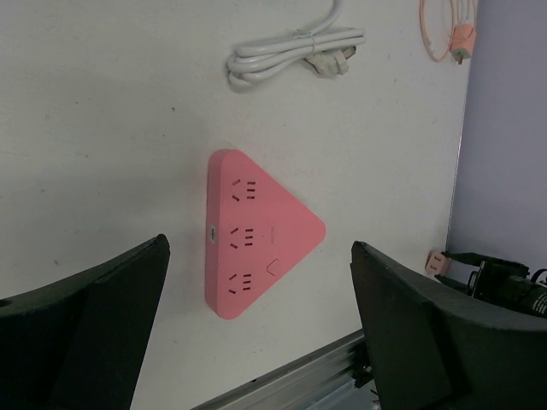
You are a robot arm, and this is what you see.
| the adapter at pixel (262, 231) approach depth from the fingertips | 9.5 cm |
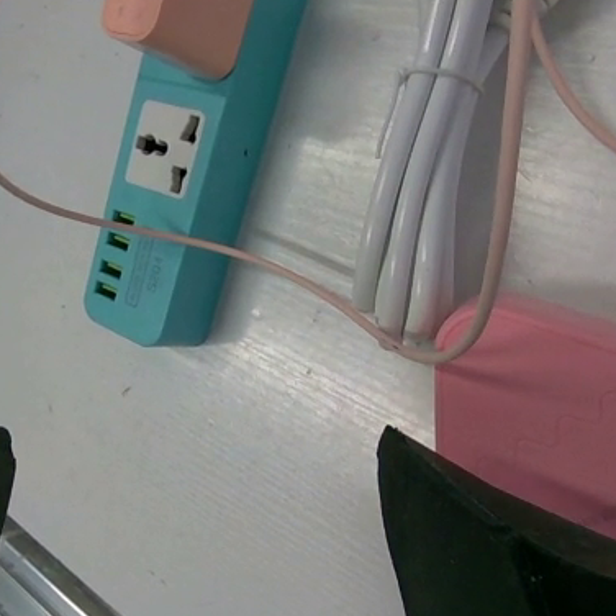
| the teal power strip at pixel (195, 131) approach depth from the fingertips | 14.9 cm |
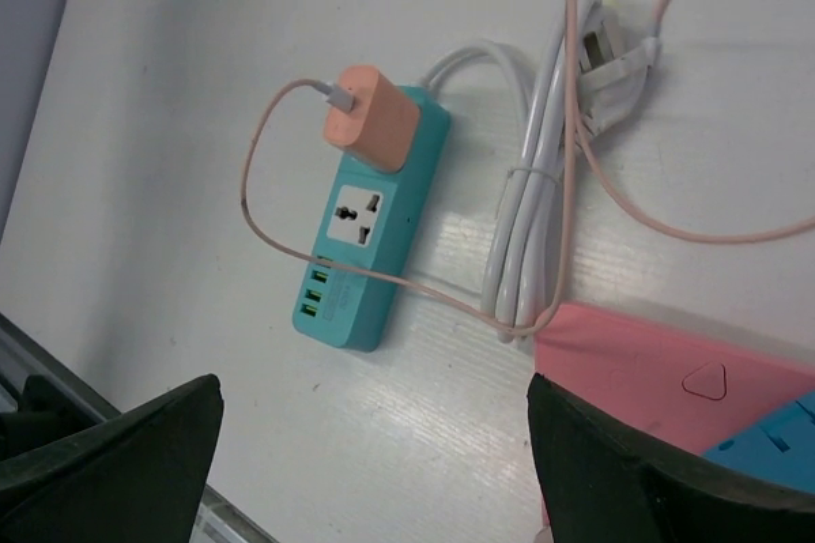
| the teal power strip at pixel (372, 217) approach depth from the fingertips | 16.6 cm |
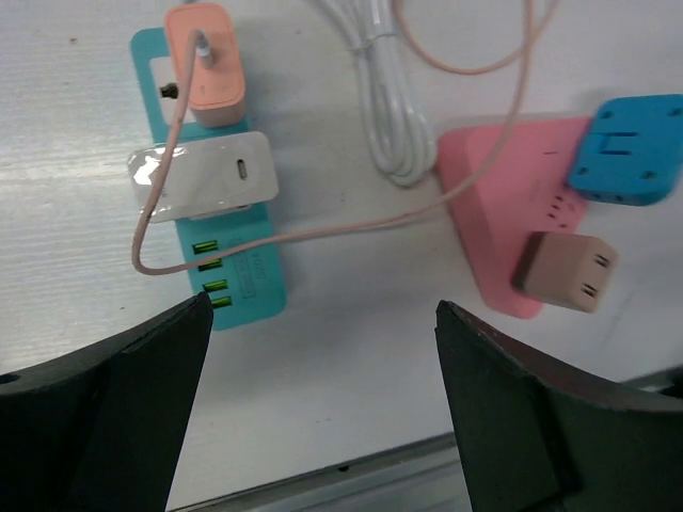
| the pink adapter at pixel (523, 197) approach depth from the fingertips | 11.5 cm |
